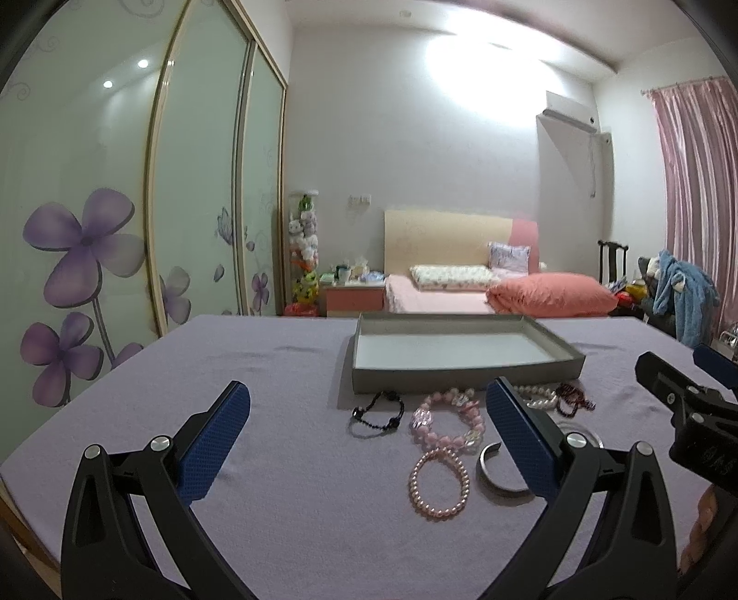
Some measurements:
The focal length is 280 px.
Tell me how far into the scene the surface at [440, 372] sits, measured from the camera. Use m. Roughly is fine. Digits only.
0.3

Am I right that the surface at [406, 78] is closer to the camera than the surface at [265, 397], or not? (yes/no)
No

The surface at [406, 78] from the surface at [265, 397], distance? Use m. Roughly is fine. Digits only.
2.7

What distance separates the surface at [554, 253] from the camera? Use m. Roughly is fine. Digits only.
2.4

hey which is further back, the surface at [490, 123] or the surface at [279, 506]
surface at [490, 123]

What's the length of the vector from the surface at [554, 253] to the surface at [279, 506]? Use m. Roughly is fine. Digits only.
3.0

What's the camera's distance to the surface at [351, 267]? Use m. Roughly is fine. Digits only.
2.4

